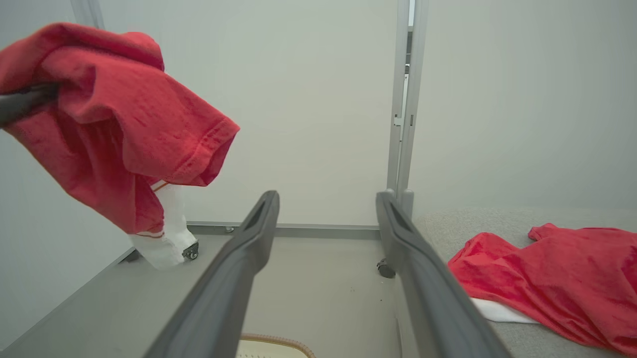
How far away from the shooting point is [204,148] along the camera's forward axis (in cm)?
12.9

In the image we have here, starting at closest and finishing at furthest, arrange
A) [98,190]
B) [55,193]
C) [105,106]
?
1. [105,106]
2. [98,190]
3. [55,193]

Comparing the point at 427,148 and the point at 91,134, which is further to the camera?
the point at 427,148

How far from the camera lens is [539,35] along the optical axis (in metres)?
0.660

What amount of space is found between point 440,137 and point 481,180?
21.3 centimetres

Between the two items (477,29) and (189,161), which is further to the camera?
(477,29)

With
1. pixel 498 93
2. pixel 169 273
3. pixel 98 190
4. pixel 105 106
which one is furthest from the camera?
pixel 169 273

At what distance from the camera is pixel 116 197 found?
129mm

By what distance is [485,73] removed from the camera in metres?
0.713

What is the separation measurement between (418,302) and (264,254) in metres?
0.052

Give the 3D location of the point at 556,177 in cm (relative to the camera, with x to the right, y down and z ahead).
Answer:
(79.9, 0.1, 78.2)

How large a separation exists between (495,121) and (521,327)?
69.1 cm

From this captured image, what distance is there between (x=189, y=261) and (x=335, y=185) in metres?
0.620

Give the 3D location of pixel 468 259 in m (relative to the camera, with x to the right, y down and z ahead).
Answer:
(0.205, 0.112, 0.325)

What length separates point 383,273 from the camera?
791 mm

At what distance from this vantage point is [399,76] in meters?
0.749

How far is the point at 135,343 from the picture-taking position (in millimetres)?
616

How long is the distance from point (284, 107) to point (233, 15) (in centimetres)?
30.9

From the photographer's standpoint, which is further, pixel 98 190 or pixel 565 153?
pixel 565 153

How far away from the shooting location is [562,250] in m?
0.261

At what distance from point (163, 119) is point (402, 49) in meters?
0.776

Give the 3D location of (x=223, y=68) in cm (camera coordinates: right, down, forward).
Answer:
(-30.7, -35.6, 79.0)

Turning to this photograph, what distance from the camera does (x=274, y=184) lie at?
0.922 metres
